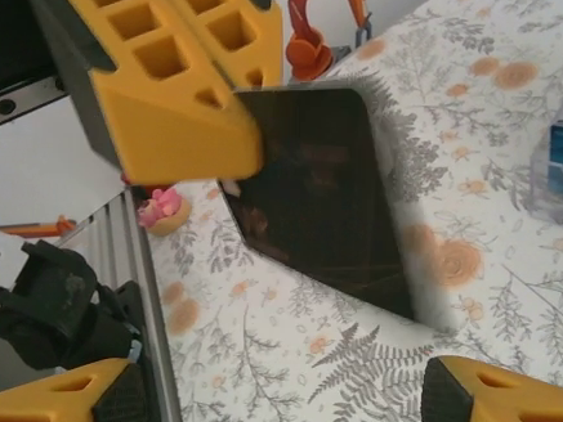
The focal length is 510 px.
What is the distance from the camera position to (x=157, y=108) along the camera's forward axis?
0.370 feet

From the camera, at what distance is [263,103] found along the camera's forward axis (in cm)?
10.8

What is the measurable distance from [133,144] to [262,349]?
1.122ft

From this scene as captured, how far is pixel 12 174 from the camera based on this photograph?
68.8cm

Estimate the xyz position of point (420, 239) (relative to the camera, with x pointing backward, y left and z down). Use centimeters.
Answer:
(-42.5, -11.6, 2.4)

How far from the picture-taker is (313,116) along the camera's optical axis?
0.313 feet

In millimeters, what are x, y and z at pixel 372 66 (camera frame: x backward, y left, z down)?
(-634, -115, -183)

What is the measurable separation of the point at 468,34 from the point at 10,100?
537 mm

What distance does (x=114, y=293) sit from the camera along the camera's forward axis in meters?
0.541

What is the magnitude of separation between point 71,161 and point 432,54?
0.500 m

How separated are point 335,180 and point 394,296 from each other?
0.027 meters

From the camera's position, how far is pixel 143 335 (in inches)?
20.41

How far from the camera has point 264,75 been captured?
0.123 m

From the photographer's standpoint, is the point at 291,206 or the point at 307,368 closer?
the point at 291,206

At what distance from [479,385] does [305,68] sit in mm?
721

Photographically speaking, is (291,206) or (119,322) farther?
(119,322)

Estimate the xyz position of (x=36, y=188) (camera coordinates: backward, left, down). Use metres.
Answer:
(-0.713, 0.346, -0.032)

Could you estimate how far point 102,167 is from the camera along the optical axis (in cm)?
73.2

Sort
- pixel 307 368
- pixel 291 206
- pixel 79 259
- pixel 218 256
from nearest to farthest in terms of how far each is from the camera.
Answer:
1. pixel 291 206
2. pixel 307 368
3. pixel 79 259
4. pixel 218 256

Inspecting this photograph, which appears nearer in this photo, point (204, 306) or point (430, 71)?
point (204, 306)

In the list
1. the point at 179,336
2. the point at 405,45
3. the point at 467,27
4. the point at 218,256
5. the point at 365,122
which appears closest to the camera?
the point at 365,122

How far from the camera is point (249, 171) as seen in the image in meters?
0.123

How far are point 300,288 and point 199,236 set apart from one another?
0.179m
